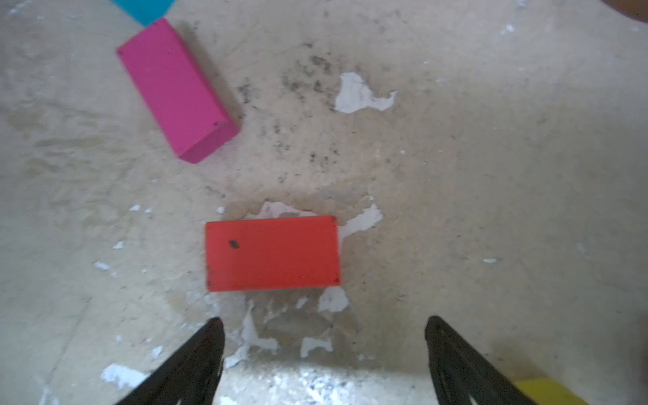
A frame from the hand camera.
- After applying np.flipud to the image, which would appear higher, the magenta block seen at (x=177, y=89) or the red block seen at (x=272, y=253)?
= the red block
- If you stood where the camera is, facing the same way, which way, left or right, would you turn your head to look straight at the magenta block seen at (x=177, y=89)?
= left
